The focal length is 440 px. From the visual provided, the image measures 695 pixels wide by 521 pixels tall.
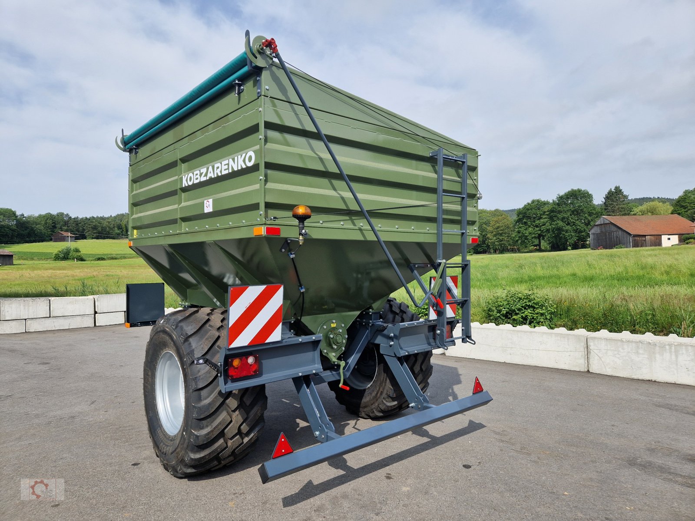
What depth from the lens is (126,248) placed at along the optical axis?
20.6ft

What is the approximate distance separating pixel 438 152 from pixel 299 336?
2.25 m

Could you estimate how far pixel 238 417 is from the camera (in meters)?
3.36

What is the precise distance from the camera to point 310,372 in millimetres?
3541

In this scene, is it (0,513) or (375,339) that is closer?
(0,513)

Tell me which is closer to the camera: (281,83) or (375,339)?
(281,83)

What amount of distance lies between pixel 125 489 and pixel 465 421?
3240mm

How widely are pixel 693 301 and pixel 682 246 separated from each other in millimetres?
38614

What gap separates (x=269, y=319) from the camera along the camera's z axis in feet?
10.9

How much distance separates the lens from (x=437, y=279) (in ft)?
13.4

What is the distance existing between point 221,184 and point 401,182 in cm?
165

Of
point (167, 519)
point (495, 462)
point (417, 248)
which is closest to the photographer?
point (167, 519)

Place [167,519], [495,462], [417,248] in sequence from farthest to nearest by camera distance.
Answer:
[417,248] > [495,462] > [167,519]

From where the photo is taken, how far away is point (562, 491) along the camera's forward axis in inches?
126

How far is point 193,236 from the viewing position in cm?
393

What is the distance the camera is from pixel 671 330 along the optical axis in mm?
6977

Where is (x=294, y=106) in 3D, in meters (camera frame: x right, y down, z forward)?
(-0.41, -1.18, 3.38)

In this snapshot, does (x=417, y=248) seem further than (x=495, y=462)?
Yes

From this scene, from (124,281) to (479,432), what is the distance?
16972 millimetres

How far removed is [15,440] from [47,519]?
6.23 feet

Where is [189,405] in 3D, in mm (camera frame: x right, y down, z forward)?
(-1193, 1095, 3307)

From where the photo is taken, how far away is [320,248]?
11.7ft

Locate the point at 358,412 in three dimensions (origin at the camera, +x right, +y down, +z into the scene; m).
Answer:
(0.12, 1.67, 4.83)
